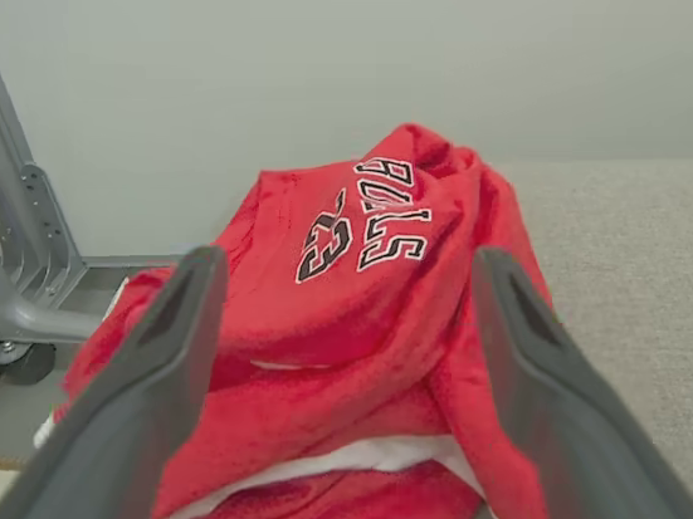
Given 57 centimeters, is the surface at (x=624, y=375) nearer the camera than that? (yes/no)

yes

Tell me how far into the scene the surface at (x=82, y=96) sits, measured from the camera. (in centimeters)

around 76.9 centimeters

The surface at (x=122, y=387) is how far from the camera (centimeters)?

around 7.7 centimeters

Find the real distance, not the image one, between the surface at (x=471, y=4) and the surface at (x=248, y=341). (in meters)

around 0.593 meters

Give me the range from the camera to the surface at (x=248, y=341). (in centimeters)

around 19.7 centimeters

